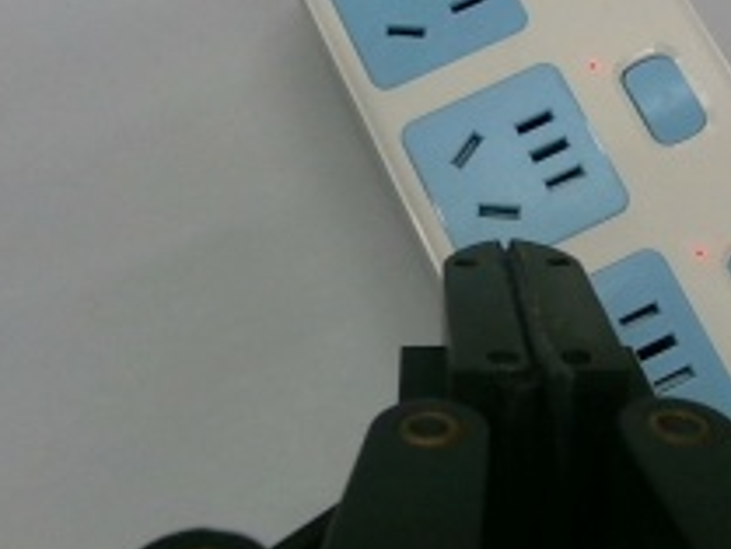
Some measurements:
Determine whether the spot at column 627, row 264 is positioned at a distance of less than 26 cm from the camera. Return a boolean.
True
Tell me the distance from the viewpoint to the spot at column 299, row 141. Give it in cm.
18.2
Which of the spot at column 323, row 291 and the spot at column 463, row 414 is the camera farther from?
spot at column 323, row 291
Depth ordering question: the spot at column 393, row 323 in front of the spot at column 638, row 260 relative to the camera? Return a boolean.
False
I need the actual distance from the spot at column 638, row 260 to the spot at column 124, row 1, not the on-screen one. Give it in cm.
14.3
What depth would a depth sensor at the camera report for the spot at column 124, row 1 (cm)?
19.6
